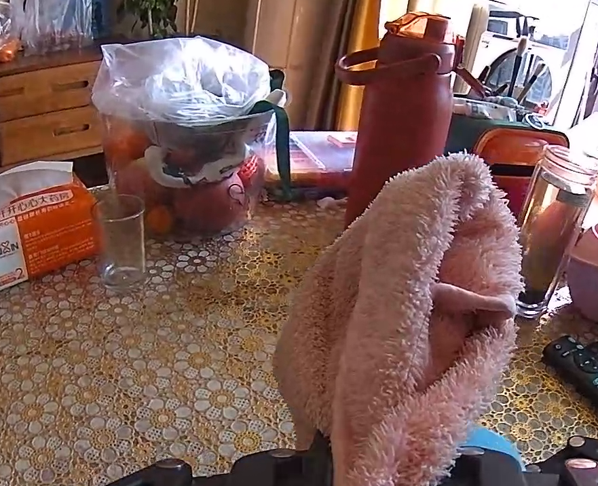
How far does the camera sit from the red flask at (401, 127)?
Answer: 20.5 inches.
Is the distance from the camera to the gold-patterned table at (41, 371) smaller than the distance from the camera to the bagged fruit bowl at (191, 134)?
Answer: Yes.
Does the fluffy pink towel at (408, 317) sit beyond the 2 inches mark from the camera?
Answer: Yes.
